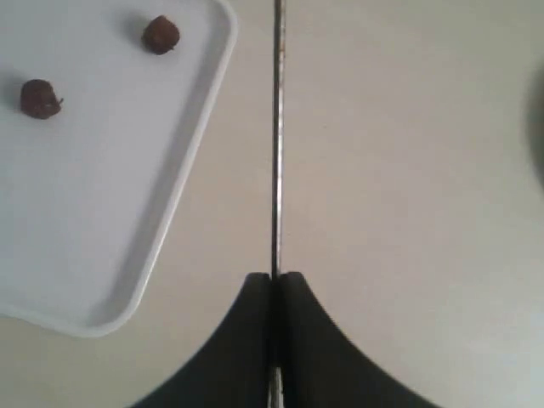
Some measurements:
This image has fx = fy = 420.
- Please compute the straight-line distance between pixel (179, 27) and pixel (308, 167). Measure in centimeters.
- approximately 14.1 cm
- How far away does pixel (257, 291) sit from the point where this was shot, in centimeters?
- approximately 10.3 cm
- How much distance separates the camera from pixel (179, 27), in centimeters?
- approximately 31.4 cm
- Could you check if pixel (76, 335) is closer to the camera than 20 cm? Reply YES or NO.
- NO
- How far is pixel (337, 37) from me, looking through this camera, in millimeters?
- approximately 338 mm
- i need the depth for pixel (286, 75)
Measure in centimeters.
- approximately 32.2 cm
